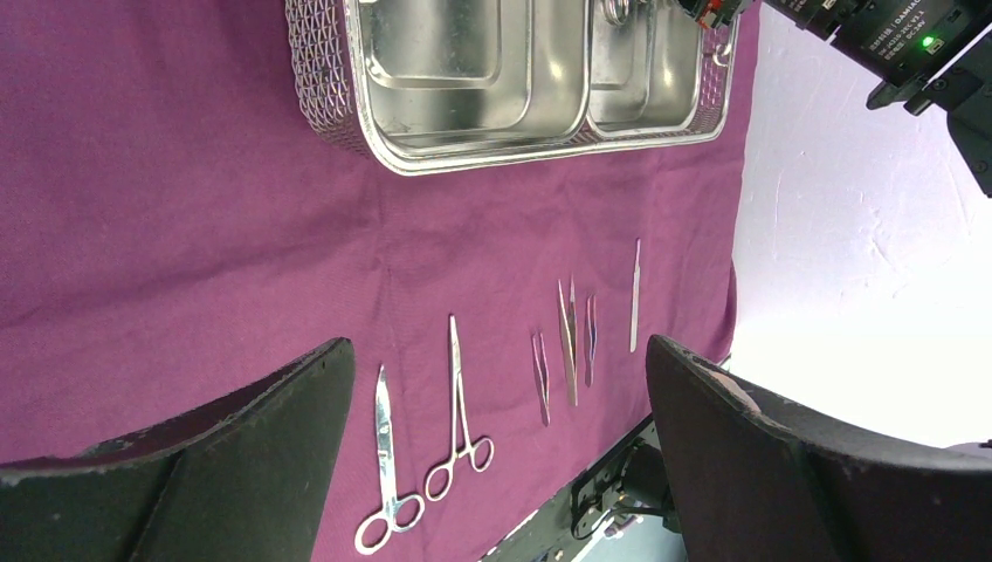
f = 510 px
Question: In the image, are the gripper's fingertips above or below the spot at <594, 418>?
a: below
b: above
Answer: b

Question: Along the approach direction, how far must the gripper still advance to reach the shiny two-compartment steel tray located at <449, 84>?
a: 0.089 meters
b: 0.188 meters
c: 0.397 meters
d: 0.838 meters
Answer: b

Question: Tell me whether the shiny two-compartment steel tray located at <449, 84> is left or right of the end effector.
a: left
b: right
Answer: a

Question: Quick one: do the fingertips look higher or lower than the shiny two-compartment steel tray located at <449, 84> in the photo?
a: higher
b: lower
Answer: b

